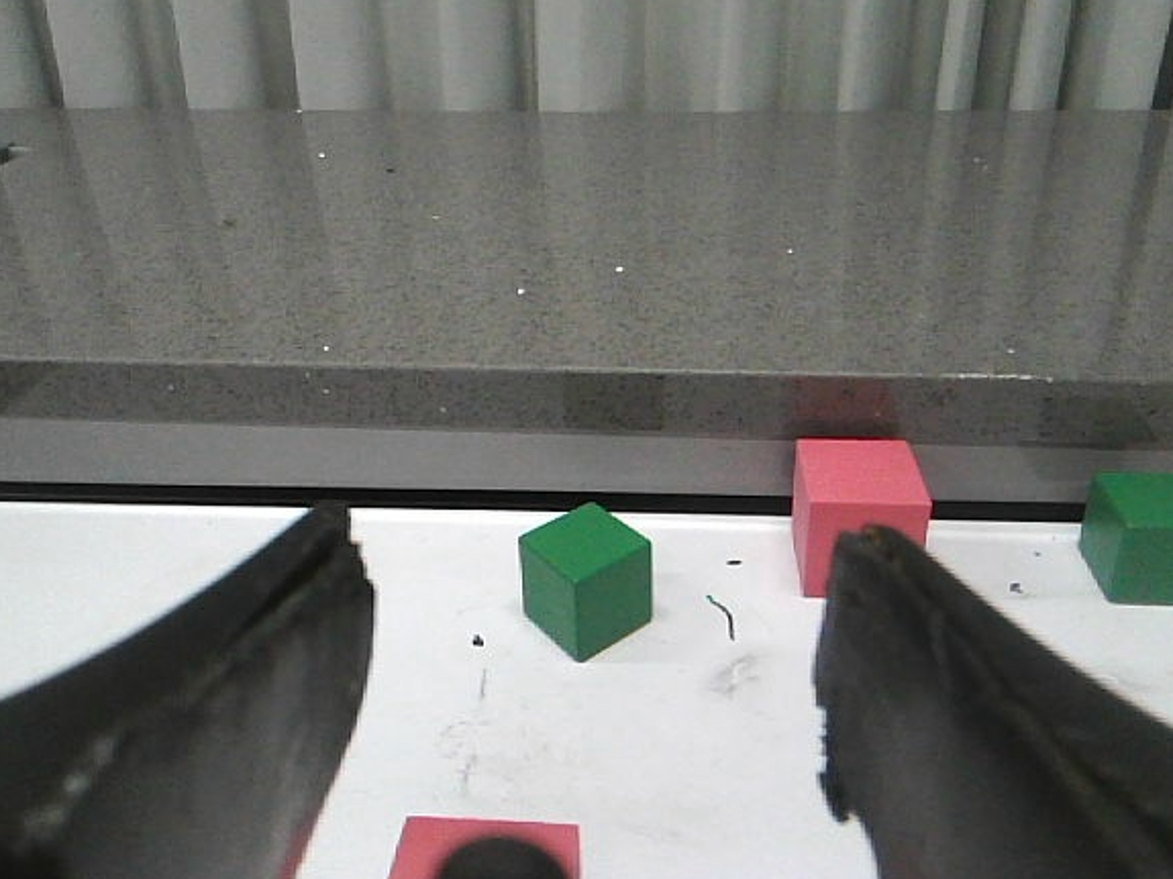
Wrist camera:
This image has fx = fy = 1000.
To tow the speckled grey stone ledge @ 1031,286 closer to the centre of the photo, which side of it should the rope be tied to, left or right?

left

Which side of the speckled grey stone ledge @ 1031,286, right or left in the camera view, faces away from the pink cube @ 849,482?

right

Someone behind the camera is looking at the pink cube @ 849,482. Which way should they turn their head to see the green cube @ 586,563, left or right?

left

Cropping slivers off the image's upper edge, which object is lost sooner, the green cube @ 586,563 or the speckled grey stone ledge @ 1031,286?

the speckled grey stone ledge

